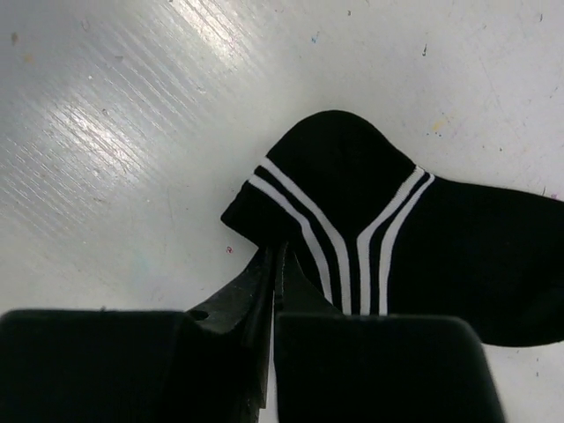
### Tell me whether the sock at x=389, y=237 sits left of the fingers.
no

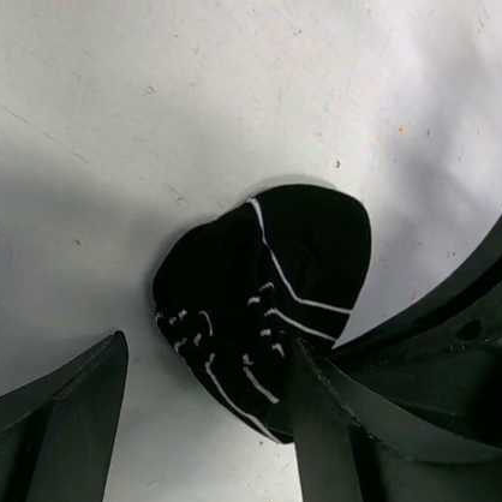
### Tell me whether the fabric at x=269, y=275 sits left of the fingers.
no

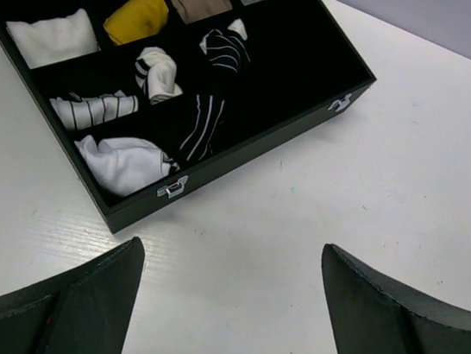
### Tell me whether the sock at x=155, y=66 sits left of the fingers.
yes

